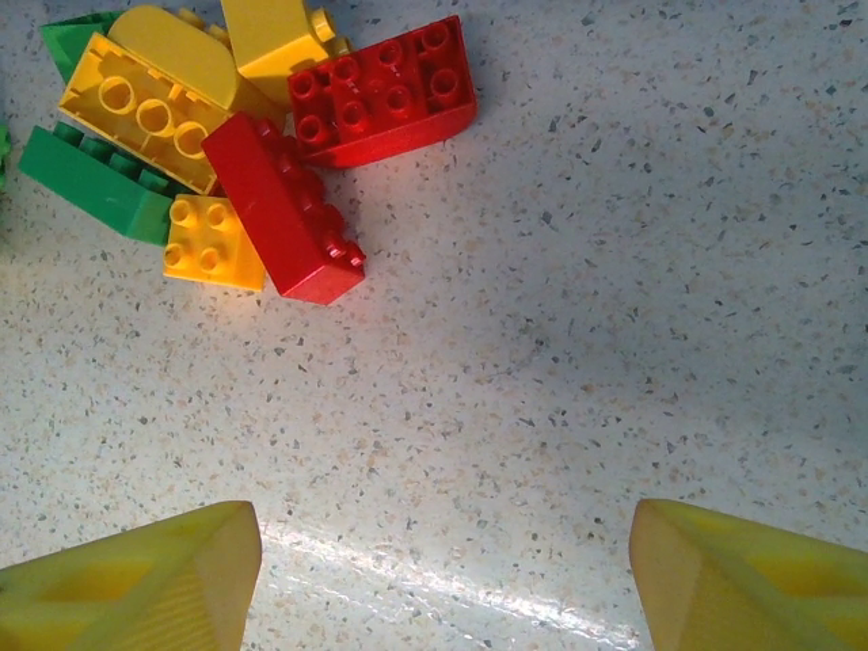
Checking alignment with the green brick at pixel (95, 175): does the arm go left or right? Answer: Left.
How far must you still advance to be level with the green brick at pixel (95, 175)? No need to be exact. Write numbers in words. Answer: One hundred thirty millimetres.
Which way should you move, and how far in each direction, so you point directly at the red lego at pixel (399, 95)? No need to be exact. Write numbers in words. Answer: Fourteen millimetres left, sixty-five millimetres up.
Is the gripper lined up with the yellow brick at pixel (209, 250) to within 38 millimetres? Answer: No.
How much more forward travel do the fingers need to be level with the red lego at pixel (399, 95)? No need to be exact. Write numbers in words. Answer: One hundred twenty millimetres.
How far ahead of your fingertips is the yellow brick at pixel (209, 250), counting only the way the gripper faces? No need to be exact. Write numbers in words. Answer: One hundred twelve millimetres.
